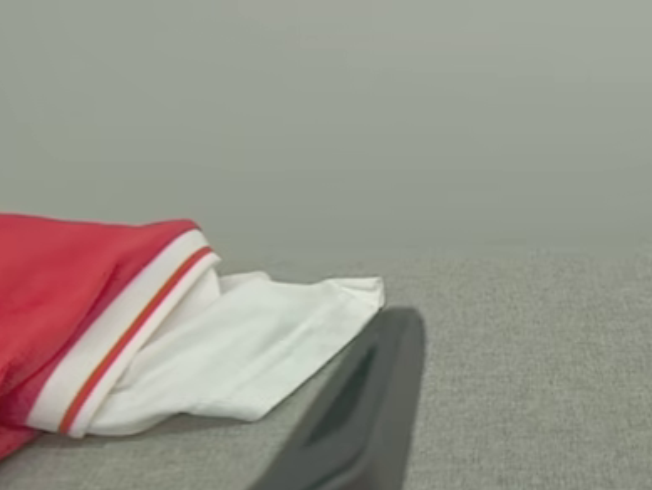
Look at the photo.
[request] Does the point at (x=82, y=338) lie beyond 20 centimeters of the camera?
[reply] Yes.
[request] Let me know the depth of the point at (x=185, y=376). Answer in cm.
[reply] 31.4 centimeters.
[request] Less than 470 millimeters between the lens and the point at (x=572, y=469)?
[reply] Yes.
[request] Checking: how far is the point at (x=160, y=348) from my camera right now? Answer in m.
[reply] 0.325 meters.
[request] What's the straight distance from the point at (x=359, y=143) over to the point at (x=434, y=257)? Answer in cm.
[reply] 30.9 centimeters.
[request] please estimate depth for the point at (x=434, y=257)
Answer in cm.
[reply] 41.4 centimeters.
